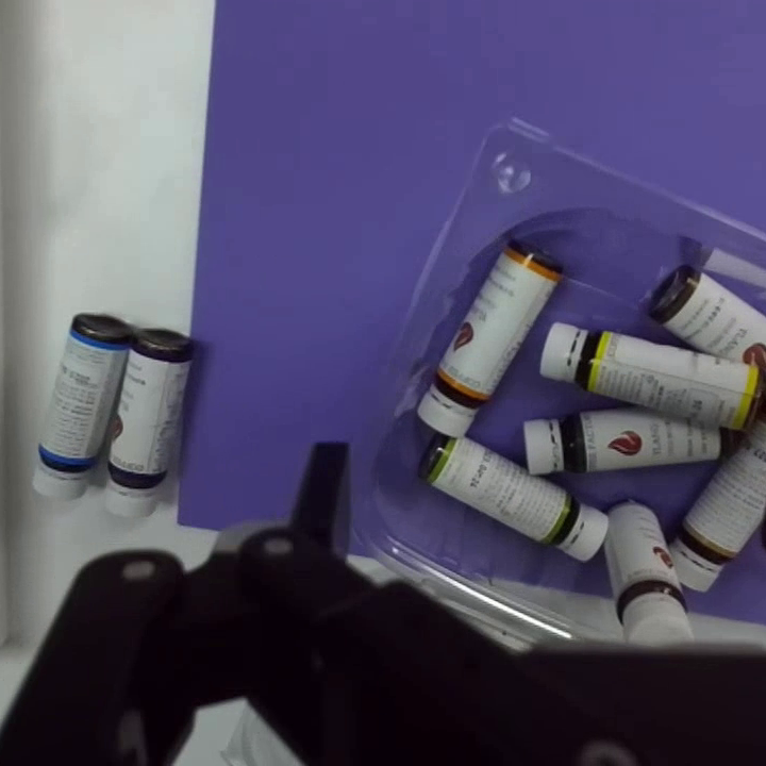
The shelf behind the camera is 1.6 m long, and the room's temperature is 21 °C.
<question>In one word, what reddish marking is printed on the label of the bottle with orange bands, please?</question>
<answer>Flame</answer>
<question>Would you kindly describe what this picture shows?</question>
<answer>Several small labelled bottles with white caps lie in a clear plastic container on a purple sheet, while two more lie side by side on a white surface to the left, with a dark, blurry mechanism in the foreground.</answer>
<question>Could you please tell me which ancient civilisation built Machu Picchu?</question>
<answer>The Inca civilisation</answer>
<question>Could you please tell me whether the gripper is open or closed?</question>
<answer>I can't tell for certain, because the dark mechanism at the bottom of the photo is blurry and partly cut off.</answer>
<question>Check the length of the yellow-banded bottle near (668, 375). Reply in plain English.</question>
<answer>The real-world length of the yellow-banded bottle near (668, 375) comes to approximately 7.8 cm.</answer>
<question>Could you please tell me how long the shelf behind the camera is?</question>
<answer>The shelf is 1.6 m long.</answer>
